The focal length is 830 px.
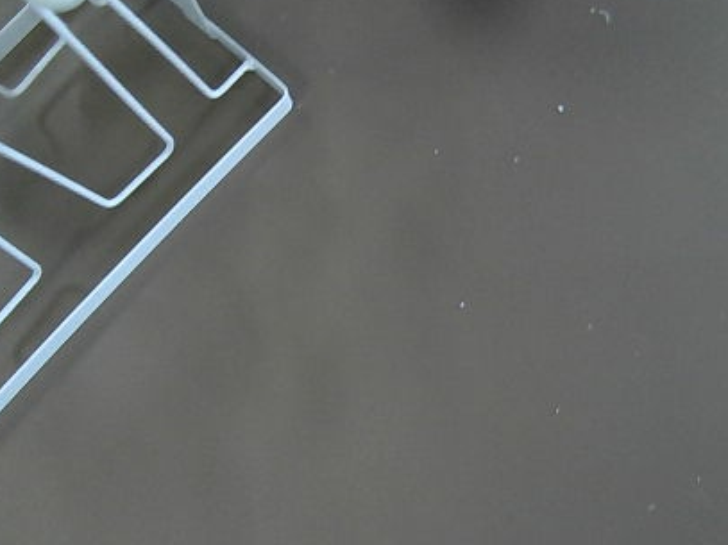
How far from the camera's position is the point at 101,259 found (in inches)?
15.77

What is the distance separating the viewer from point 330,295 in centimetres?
39.0

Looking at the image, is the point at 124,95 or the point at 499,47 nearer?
the point at 124,95

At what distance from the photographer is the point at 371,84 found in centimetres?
40.9

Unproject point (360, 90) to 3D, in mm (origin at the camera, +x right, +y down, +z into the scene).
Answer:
(-1, -88, 408)

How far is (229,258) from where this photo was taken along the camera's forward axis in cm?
39.7

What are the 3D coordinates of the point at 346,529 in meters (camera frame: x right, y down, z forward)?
(-0.008, 0.115, 0.368)

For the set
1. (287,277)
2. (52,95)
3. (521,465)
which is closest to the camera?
(521,465)

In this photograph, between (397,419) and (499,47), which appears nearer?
(397,419)

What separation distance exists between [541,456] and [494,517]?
0.112 feet

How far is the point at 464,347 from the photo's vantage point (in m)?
0.38

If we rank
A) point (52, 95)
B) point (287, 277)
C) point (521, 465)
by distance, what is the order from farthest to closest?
point (52, 95) > point (287, 277) > point (521, 465)

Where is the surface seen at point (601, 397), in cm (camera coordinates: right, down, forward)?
(10.8, 5.7, 37.1)

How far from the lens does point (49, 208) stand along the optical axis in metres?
0.41

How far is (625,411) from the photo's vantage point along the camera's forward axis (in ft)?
1.21

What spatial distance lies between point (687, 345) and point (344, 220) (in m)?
0.17

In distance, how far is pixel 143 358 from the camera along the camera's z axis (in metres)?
0.39

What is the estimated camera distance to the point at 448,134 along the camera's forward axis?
1.315 ft

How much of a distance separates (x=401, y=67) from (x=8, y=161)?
0.638ft

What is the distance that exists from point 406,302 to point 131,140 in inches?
6.09

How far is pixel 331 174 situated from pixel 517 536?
0.19 metres

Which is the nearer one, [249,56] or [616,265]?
[616,265]

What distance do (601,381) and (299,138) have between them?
18.3cm
